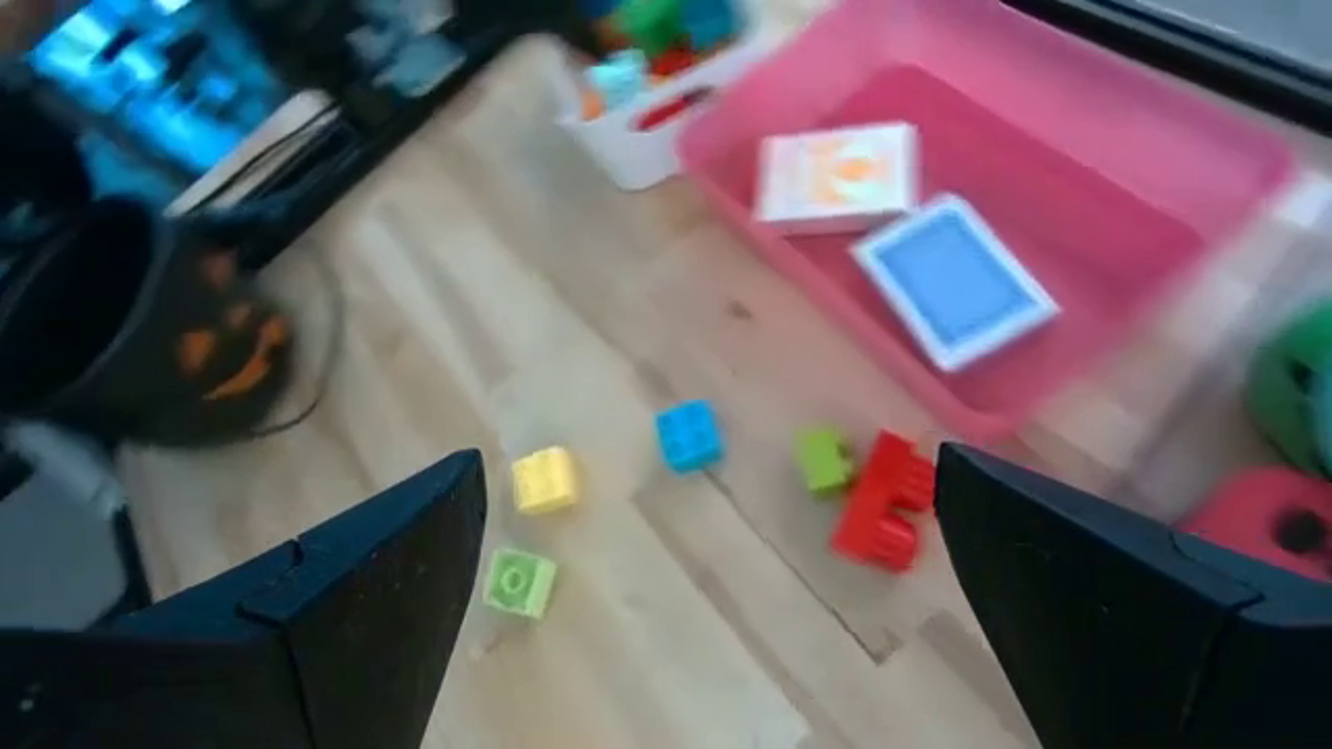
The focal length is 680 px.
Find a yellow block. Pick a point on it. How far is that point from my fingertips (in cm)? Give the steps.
Where the fingertips would meet: at (729, 484), depth ≈ 10.9 cm
Yellow block: at (544, 479), depth ≈ 40.4 cm
Forward = object depth - fingertip depth = 40.4 - 10.9 = 29.5 cm
Right of the fingertips ≈ -8.1 cm
Down from the fingertips ≈ 4.7 cm
Straight-line distance = sqrt(forward^2 + right^2 + down^2) = sqrt(29.5^2 + (-8.1)^2 + 4.7^2) = 31.0 cm
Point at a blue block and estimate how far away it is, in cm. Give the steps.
Location: (687, 435)
Opposite edges: (682, 403), (695, 470)
Size in pixels = sqrt((695 - 682)^2 + (470 - 403)^2) = 68 px
Real size ≈ 3.9 cm
Distance = focal length * real size / size in pixels = 680 * 3.9 / 68 = 39.0 cm
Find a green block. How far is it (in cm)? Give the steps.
Location: (517, 583)
Opposite edges: (512, 612), (527, 551)
Size in pixels = sqrt((527 - 512)^2 + (612 - 551)^2) = 63 px
Real size ≈ 3.4 cm
Distance = focal length * real size / size in pixels = 680 * 3.4 / 63 = 36.7 cm
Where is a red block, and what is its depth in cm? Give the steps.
Location: (885, 506)
Opposite edges: (867, 562), (909, 442)
Size in pixels = sqrt((909 - 867)^2 + (562 - 442)^2) = 127 px
Real size ≈ 6.1 cm
Distance = focal length * real size / size in pixels = 680 * 6.1 / 127 = 32.7 cm
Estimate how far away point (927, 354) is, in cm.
36.4
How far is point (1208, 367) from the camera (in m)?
0.329
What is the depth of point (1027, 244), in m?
0.384
